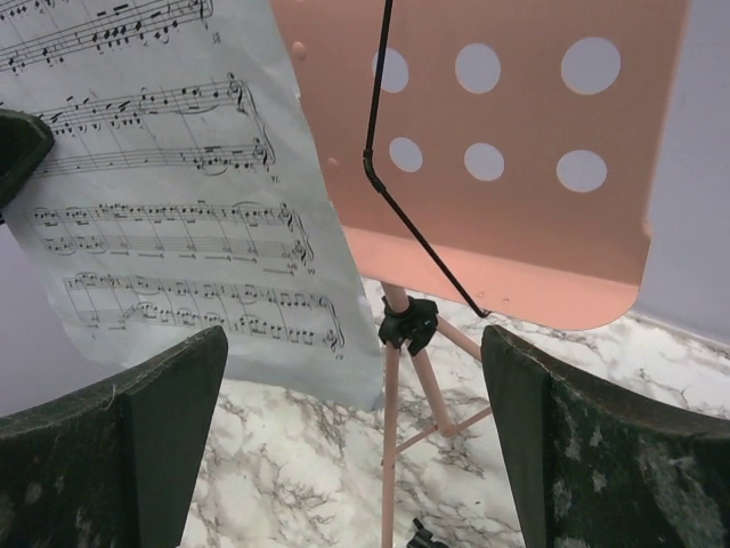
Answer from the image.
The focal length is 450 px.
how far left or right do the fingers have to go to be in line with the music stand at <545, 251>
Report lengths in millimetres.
Right 94 millimetres

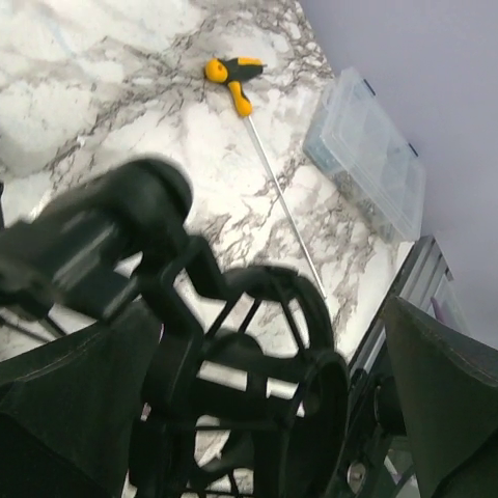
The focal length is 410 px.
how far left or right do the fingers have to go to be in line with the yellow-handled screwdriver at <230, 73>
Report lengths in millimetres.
Left 49 millimetres

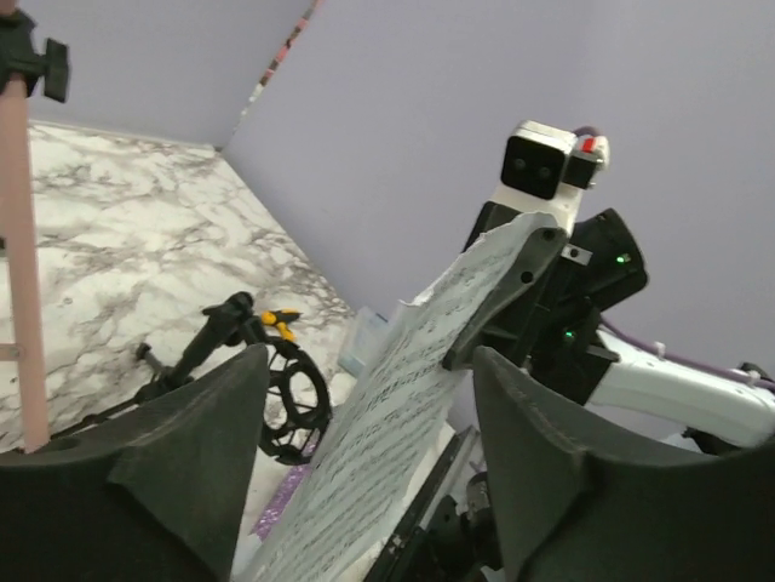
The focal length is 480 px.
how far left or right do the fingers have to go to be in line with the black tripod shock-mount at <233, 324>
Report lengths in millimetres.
Left 111 millimetres

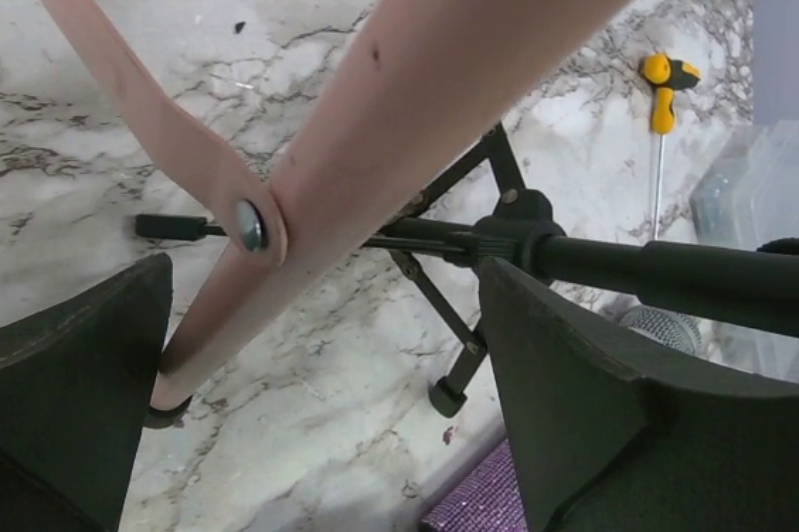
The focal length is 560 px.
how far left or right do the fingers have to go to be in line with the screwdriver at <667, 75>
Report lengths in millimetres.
Right 232 millimetres

